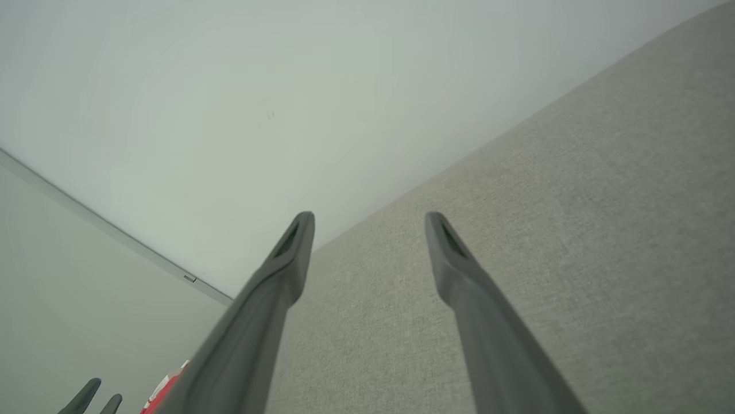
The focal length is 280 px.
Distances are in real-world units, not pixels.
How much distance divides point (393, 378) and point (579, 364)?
5.45 inches

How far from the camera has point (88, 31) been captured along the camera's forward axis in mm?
536

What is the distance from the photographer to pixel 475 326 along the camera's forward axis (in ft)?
0.22

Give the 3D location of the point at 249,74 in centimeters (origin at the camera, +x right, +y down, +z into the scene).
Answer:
(-23.1, -25.6, 54.9)

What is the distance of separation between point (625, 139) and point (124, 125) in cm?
90.8

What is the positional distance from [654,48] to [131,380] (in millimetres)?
1190

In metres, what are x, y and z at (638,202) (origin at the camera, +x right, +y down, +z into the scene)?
(0.196, -0.001, 0.195)

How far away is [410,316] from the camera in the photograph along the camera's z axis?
0.27 metres

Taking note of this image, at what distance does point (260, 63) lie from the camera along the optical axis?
536 mm

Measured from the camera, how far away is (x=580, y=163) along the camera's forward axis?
0.25 meters

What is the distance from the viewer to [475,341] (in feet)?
0.22

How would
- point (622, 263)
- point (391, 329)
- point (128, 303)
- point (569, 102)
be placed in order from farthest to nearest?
point (128, 303), point (569, 102), point (391, 329), point (622, 263)

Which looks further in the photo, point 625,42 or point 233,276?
point 233,276

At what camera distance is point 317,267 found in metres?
0.50

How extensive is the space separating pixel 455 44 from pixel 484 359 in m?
0.53

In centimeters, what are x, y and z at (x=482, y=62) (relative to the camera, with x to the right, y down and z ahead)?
(20.2, -24.9, 48.7)

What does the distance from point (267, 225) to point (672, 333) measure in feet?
2.50

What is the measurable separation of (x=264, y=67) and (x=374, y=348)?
52.6 cm

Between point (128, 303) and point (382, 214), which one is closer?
point (382, 214)

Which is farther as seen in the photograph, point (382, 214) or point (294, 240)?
point (382, 214)

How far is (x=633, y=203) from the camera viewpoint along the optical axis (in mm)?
197

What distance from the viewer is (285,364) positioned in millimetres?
352

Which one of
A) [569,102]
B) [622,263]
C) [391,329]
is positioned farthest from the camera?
[569,102]
